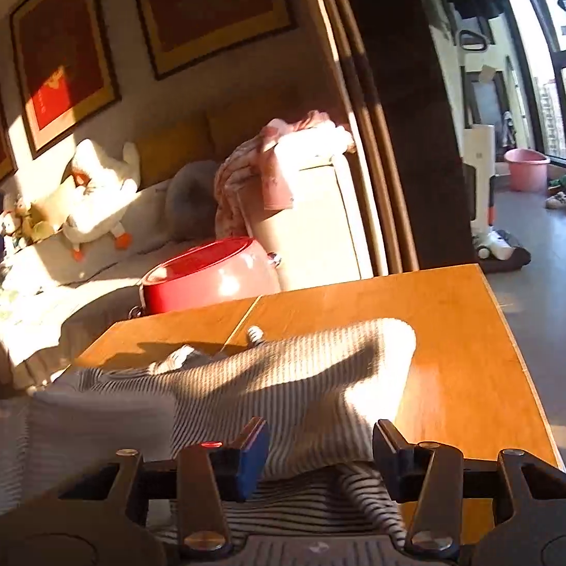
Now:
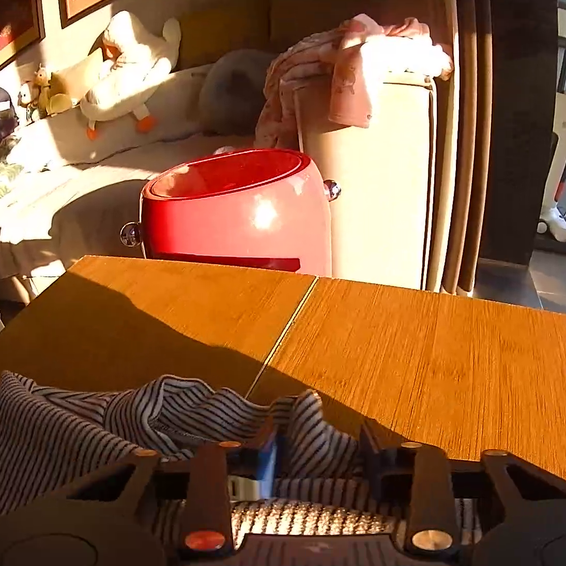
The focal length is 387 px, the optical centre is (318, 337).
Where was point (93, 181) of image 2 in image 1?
[89, 294]
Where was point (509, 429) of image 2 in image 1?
hidden
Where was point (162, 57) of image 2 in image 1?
[127, 178]
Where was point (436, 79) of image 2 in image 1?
[345, 154]
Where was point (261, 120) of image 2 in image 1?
[217, 221]
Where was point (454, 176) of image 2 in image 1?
[378, 228]
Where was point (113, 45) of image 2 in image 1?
[82, 172]
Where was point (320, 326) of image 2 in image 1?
[260, 322]
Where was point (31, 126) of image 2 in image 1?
[20, 254]
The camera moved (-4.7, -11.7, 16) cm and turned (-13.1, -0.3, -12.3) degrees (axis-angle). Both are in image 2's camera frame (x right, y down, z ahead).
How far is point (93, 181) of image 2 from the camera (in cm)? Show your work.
Same point in image 1: (89, 294)
Lens distortion: too large to triangulate
Depth by eye ≈ 93.5 cm
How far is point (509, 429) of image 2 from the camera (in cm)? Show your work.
Same point in image 1: hidden, so can't triangulate
Depth by eye ≈ 17.2 cm
